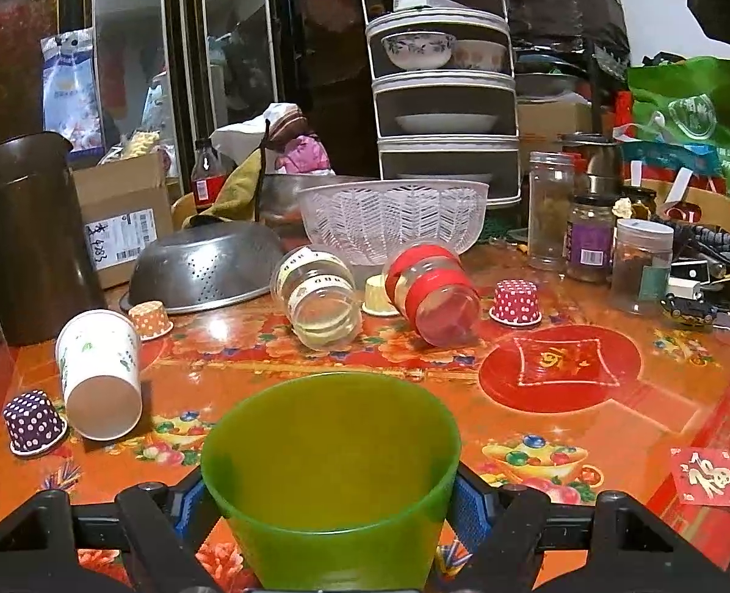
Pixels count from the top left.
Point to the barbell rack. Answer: No barbell rack in this image
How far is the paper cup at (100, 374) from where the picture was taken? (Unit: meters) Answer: 0.244 m
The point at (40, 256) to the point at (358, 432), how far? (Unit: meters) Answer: 0.501 m
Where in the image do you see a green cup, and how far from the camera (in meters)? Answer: (330, 477), 0.158 m
